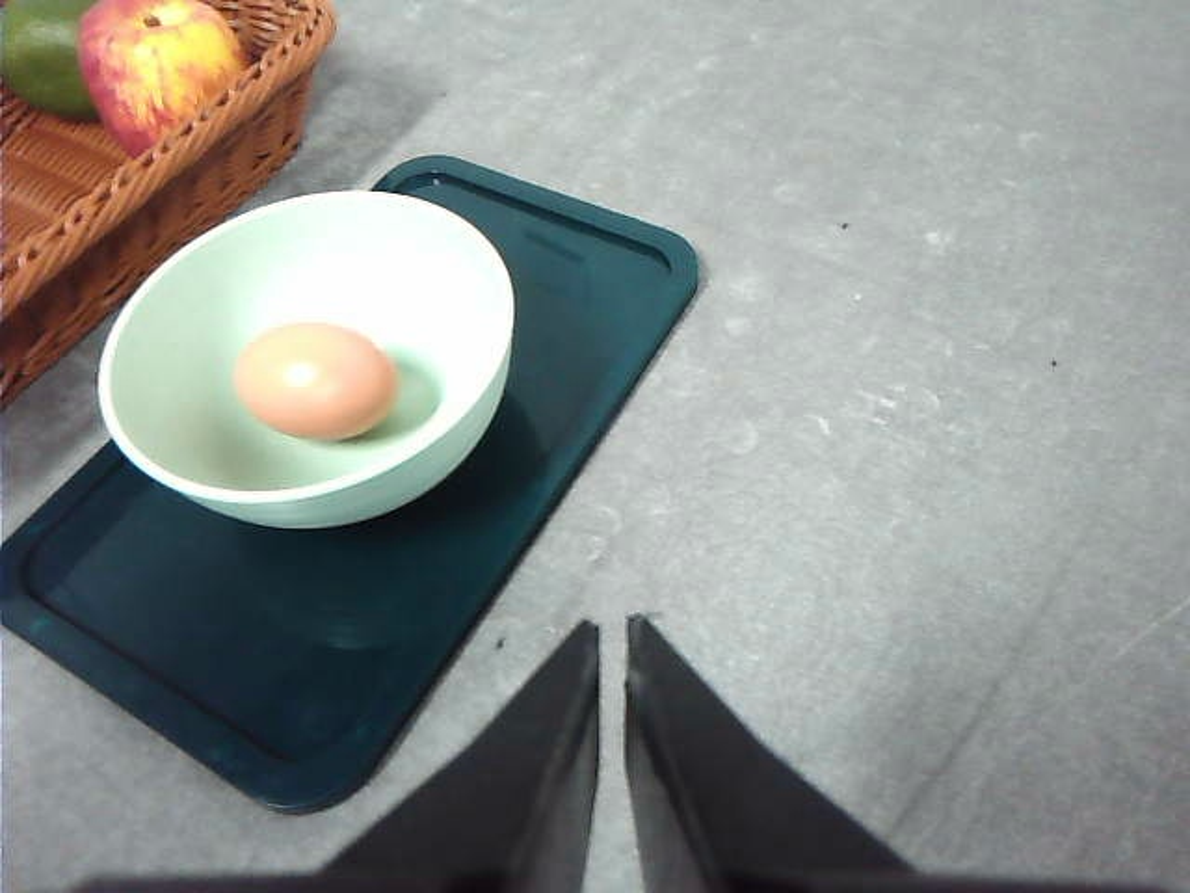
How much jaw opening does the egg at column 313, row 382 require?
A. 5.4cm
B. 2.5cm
A. 5.4cm
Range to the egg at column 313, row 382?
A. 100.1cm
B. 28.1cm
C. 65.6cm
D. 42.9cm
B. 28.1cm
